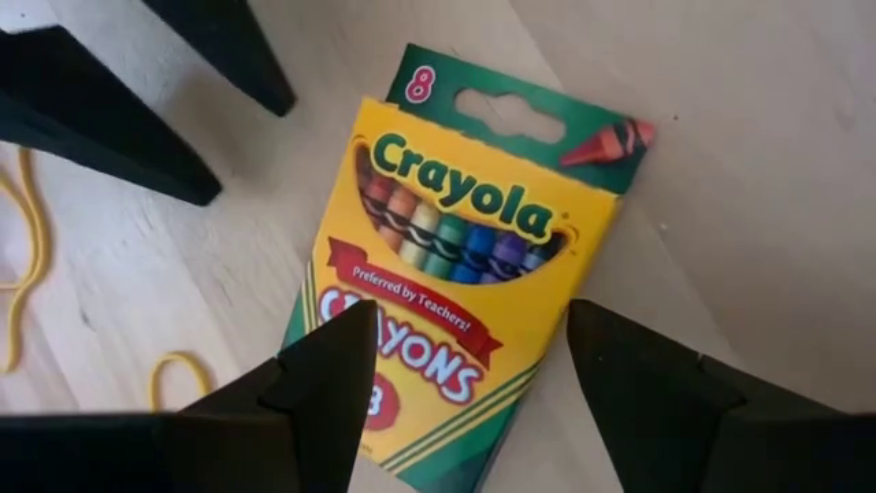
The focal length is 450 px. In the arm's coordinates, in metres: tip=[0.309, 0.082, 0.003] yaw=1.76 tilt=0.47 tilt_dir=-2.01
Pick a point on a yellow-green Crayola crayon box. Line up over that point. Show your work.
Yellow-green Crayola crayon box: pixel (470, 211)
Spot straight below the gripper: (485, 315)
Offset right in the picture ≈ -0.004 m
Offset up in the picture ≈ 0.026 m
Picture right, in the arm's axes = (cos(yaw), sin(yaw)) = (cos(1.76), sin(1.76)) = (-0.188, 0.982)
Picture up, in the arm's axes = (-sin(yaw), cos(yaw)) = (-0.982, -0.188)
Move = offset right × picture right + offset up × picture up = -0.004 × (-0.188, 0.982) + 0.026 × (-0.982, -0.188) = (-0.025, -0.009) m
Target = tip + move = (0.309, 0.082) + (-0.025, -0.009) = (0.284, 0.073) m
Distance to move = √((-0.025)² + (-0.009)²) = 0.027 m
Lined up to begin with (within 0.02 m)? 0.027 ≥ 0.02, so no
